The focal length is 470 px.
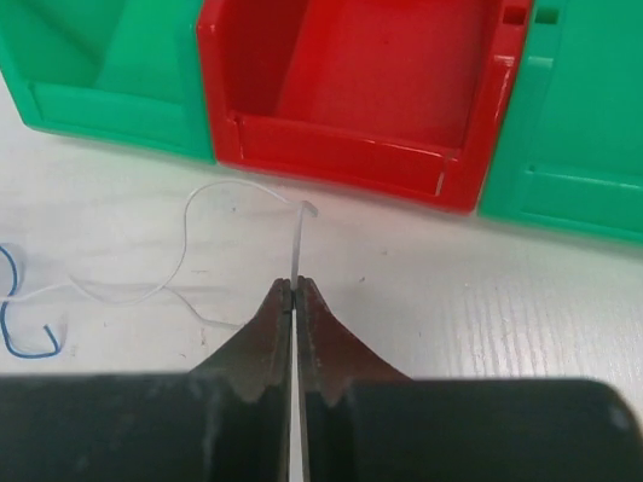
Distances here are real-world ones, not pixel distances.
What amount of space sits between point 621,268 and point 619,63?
0.313 ft

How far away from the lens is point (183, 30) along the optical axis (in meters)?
0.184

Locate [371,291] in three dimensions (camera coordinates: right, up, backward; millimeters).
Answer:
(23, -24, -225)

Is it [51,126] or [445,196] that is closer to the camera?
[445,196]

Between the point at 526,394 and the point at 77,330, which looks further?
the point at 77,330

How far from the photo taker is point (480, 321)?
213 mm

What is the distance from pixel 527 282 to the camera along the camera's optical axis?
21.2cm

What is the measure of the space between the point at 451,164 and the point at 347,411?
0.164m

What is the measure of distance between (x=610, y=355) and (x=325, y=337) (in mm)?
161

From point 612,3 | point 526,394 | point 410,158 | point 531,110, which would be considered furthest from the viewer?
point 612,3

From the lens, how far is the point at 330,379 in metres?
0.074

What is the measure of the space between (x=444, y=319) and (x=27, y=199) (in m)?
0.249

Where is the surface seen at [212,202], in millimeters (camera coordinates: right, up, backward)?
(-59, 21, -251)

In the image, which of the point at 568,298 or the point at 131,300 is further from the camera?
the point at 131,300

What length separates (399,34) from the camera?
24.6cm

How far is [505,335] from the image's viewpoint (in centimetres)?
21.0

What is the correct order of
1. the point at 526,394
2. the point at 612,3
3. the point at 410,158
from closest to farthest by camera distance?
the point at 526,394, the point at 410,158, the point at 612,3

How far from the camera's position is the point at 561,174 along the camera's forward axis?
0.174 metres

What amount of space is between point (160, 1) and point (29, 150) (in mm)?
123

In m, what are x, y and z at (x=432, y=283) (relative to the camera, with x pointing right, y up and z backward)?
(0.051, -0.019, -0.220)

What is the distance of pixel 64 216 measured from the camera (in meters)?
0.268

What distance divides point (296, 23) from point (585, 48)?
143 mm

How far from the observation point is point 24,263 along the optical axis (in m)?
0.267
